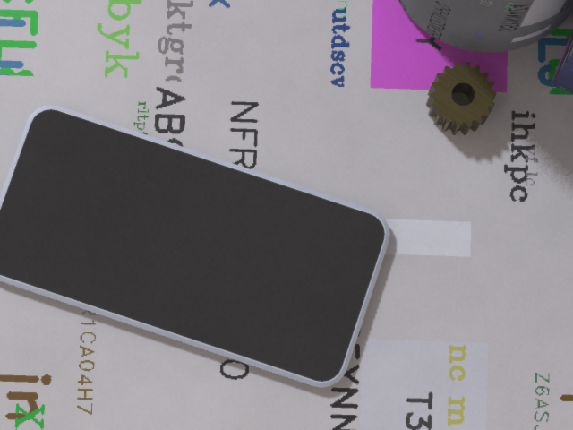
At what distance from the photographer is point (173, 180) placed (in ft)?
2.372

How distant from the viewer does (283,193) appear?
0.722m

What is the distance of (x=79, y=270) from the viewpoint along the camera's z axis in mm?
719

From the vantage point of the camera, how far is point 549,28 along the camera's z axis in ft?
2.346

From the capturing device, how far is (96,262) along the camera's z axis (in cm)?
71.9

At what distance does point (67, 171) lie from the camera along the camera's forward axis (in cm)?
72.3

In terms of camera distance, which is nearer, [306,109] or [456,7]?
[456,7]

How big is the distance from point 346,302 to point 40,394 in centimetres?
11.9

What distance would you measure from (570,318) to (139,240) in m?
0.164

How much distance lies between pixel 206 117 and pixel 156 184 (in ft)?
0.110

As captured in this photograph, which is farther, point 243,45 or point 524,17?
point 243,45

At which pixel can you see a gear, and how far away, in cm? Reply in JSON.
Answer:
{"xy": [467, 86], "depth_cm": 72.0}

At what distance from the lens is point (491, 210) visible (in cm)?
73.0

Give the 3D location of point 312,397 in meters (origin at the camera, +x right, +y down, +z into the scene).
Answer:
(0.010, 0.068, 0.721)

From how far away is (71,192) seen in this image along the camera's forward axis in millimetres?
723

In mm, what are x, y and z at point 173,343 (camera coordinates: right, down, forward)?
(-42, 48, 724)

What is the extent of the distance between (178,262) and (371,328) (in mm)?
76
